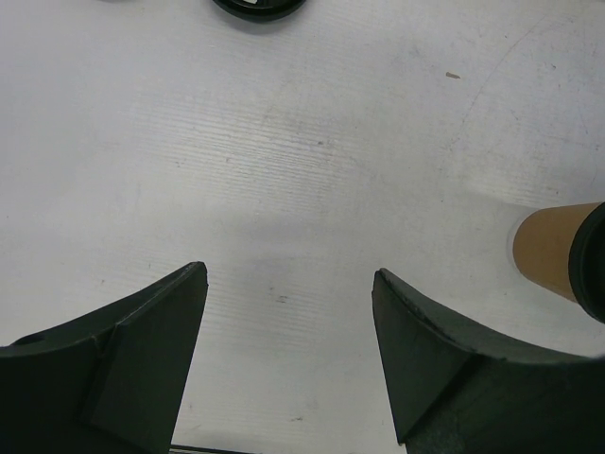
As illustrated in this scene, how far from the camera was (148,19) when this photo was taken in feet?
0.917

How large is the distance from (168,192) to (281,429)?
221 millimetres

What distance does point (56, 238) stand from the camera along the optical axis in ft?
0.940

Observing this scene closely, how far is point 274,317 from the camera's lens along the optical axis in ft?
1.012

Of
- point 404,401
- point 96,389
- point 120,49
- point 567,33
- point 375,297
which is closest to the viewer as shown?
point 96,389

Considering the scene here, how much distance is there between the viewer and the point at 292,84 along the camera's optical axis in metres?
0.294

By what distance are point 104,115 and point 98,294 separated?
0.140 meters

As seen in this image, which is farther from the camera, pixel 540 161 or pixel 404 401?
pixel 540 161

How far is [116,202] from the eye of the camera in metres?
0.289

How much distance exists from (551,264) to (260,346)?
22.8 centimetres

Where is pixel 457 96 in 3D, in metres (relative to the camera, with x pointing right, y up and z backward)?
(0.130, 0.112, -0.307)

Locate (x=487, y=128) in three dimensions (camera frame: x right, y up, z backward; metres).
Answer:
(0.158, 0.087, -0.312)

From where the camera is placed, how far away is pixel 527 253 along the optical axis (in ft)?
0.967

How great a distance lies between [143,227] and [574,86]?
1.247 ft

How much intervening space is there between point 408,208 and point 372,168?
0.045m

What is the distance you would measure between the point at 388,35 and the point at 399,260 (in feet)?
0.603

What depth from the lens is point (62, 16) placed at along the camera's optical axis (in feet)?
0.898

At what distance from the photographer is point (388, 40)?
11.71 inches

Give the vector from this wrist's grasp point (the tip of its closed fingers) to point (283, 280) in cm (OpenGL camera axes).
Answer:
(-0.9, -2.3, -15.7)

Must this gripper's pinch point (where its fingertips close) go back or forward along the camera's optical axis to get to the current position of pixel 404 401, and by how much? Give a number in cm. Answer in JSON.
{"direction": "back", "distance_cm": 4.8}

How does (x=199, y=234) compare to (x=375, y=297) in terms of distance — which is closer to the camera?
(x=375, y=297)

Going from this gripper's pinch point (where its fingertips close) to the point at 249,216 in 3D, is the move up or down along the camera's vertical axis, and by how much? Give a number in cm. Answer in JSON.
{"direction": "up", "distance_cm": 2.9}

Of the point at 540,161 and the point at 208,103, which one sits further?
the point at 540,161

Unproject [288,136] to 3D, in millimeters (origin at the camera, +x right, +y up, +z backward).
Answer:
(-9, 75, -297)

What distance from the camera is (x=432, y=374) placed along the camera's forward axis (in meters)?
0.080

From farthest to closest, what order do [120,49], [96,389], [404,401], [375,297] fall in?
[120,49] > [375,297] > [404,401] > [96,389]

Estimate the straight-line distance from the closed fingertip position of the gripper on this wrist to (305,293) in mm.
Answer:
164
